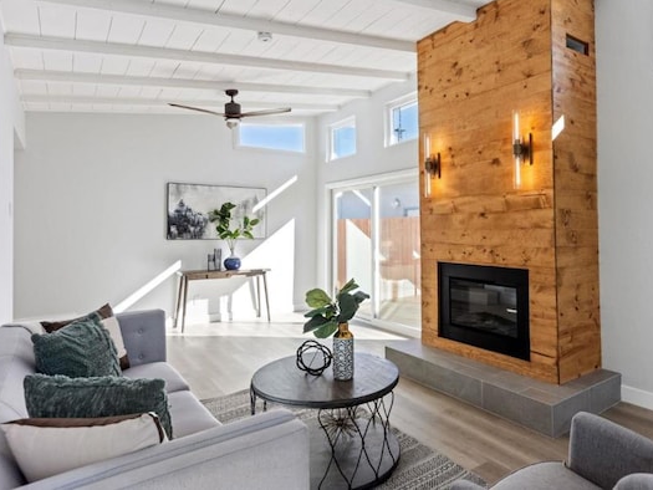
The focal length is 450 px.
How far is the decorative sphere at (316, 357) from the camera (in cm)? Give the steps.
Edge pixels: (297, 348), (329, 366)
Real size ≈ 21.9 cm
Apparent size = √((329 - 297)² + (366 - 348)²) = 37 px
Distance from the camera = focal length · real size / apparent size = 450 · 21.9 / 37 = 266.4 cm
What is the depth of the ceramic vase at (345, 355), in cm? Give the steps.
Edge pixels: (343, 322), (343, 381)
Real size ≈ 32.4 cm
Apparent size = 381 - 322 = 59 px
Distance from the camera = focal length · real size / apparent size = 450 · 32.4 / 59 = 247.1 cm
